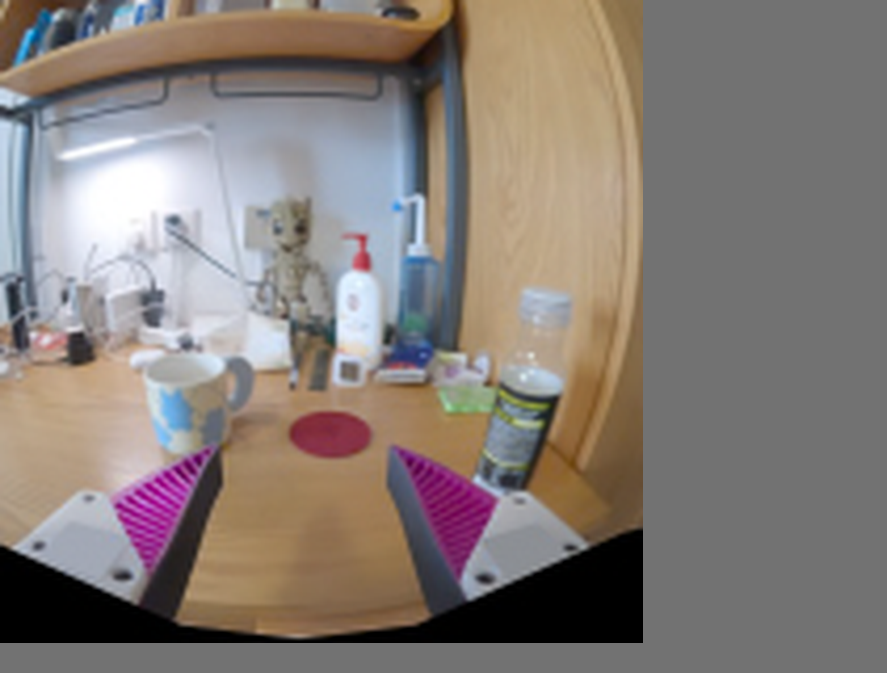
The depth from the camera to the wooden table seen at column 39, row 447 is 29.6cm.
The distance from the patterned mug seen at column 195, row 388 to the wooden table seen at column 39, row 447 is 21.3cm.
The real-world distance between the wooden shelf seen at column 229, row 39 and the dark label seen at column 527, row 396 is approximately 60.5cm.
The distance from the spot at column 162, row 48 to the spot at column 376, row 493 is 66.9cm.
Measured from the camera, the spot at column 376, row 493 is 29.4cm away.
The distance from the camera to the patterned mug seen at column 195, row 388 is 31.1cm.
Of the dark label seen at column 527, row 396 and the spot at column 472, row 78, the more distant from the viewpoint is the spot at column 472, row 78.
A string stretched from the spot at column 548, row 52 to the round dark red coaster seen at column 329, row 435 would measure 50.2cm.
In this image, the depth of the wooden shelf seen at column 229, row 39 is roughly 43.2cm.
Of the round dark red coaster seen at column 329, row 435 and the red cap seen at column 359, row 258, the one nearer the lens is the round dark red coaster.
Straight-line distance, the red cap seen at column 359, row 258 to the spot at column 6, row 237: 78.8cm.
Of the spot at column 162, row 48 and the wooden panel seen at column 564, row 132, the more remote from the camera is the spot at column 162, row 48.
